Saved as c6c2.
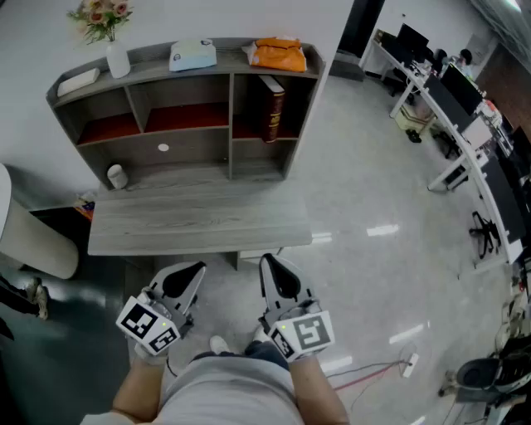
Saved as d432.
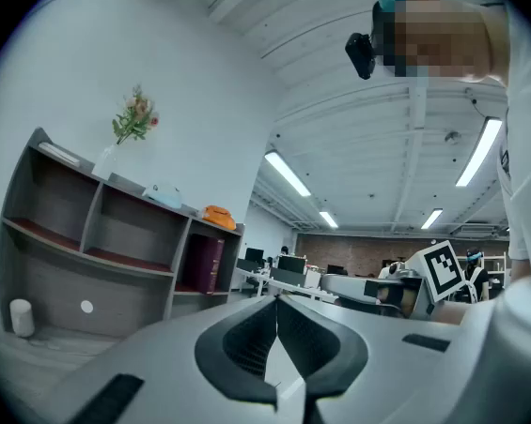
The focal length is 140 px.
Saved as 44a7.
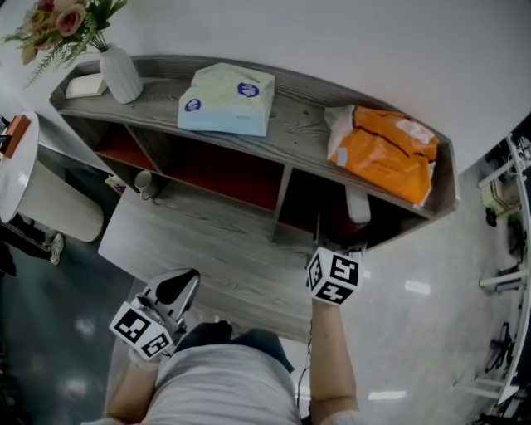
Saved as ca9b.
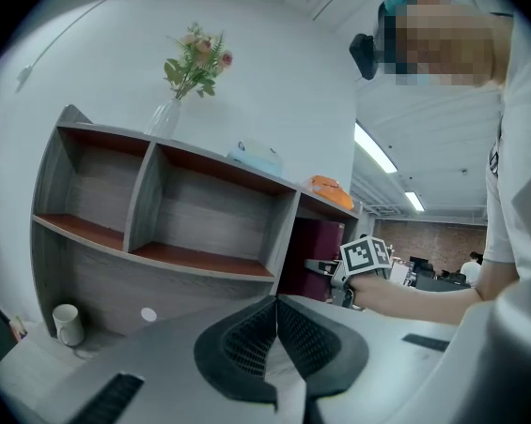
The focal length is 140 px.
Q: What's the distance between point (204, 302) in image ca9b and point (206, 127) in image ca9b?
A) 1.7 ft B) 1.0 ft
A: A) 1.7 ft
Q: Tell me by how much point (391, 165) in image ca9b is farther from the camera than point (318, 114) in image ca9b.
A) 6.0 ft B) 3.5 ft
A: B) 3.5 ft
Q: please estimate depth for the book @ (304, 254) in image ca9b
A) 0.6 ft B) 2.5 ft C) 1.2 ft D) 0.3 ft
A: C) 1.2 ft
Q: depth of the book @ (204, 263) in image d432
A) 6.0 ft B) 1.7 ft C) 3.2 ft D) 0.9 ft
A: B) 1.7 ft
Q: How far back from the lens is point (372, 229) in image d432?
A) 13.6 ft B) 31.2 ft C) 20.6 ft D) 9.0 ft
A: A) 13.6 ft
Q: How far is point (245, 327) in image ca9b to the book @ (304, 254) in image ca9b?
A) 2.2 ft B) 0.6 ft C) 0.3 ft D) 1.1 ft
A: D) 1.1 ft
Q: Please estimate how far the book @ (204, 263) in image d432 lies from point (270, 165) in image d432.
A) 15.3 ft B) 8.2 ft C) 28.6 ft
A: B) 8.2 ft
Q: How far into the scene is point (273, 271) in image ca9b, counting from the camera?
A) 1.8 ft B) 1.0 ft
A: B) 1.0 ft
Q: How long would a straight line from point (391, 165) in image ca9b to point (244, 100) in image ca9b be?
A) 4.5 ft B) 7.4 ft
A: B) 7.4 ft
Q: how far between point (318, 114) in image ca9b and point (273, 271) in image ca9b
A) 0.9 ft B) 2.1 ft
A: B) 2.1 ft
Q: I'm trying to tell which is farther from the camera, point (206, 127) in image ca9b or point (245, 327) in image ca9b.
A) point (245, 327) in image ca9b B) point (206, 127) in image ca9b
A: B) point (206, 127) in image ca9b
